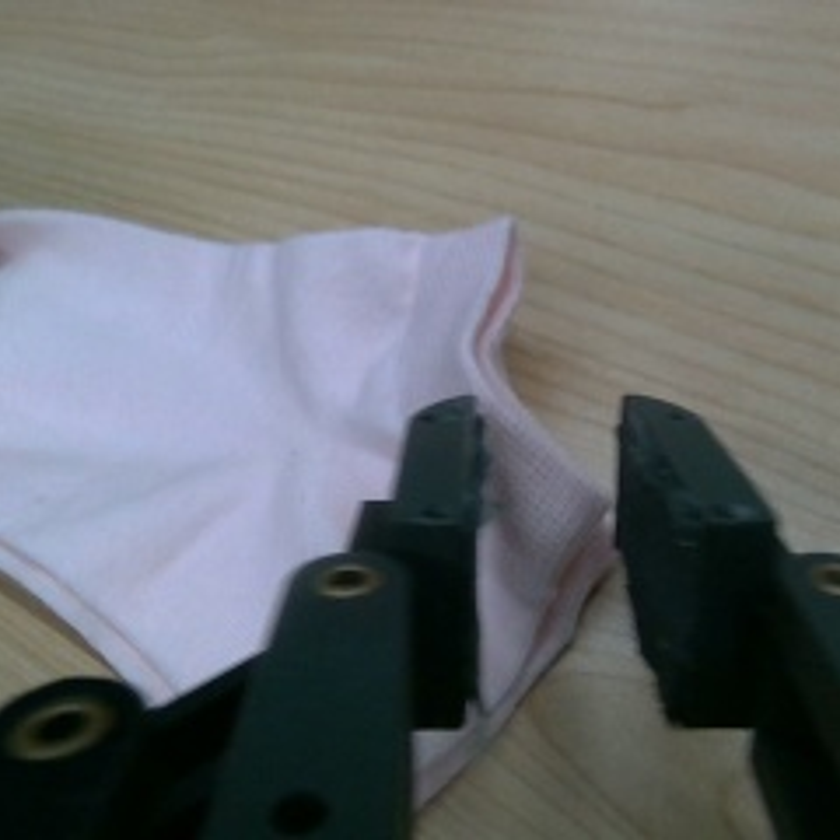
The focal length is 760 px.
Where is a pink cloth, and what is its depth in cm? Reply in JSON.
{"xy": [148, 442], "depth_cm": 15.2}
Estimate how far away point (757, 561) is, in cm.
7.1
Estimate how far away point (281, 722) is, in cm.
5.3
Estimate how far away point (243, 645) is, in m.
0.113
